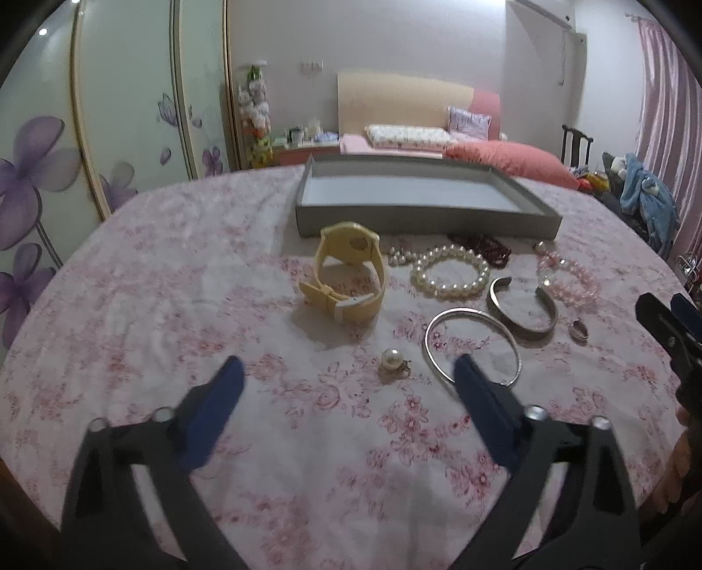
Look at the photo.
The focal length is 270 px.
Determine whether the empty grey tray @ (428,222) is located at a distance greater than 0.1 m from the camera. yes
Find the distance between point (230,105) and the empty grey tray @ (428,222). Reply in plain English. Roughly 2.224 m in a straight line.
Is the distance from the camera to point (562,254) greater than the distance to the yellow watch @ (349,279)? yes
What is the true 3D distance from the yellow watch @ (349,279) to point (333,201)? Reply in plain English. Straight line: 0.152 m.
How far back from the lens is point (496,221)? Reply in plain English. That's 0.262 m.
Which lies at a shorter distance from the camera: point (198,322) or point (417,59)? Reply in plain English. Point (198,322) is the nearer one.
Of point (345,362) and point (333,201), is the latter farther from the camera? yes
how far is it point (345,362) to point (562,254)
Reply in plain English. Roughly 0.299 m.
